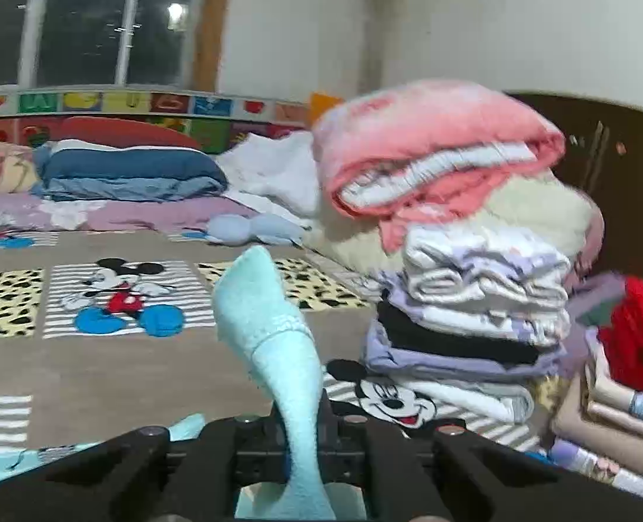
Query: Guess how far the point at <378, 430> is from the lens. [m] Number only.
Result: 0.096
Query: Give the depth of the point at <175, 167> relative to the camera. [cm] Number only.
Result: 123.9
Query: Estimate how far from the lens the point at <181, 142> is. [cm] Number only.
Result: 149.7
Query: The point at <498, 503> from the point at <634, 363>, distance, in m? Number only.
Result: 0.448
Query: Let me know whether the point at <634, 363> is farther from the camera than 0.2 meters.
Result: yep
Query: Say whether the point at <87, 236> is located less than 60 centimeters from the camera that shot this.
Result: nope
